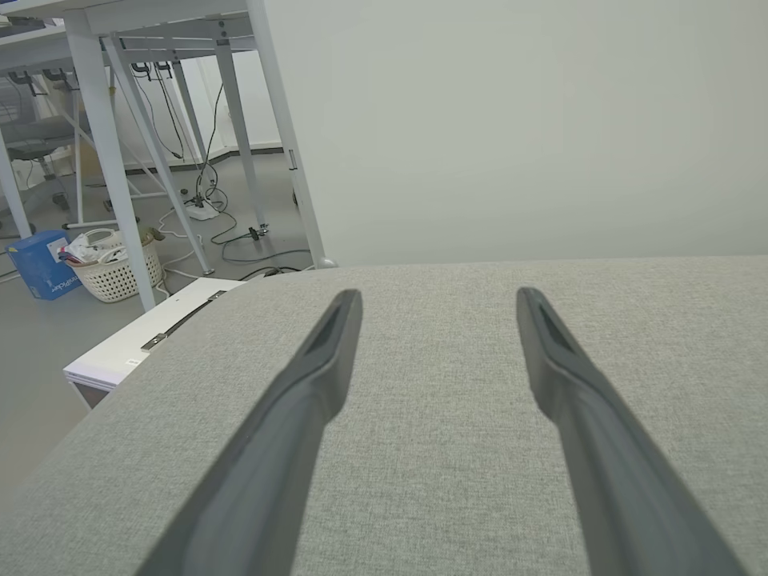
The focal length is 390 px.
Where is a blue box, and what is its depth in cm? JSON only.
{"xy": [48, 274], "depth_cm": 127.5}
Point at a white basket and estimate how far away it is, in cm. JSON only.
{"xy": [108, 278], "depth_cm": 119.0}
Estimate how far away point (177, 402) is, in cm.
30.9
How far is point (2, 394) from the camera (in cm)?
93.1
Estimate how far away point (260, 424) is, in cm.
6.5
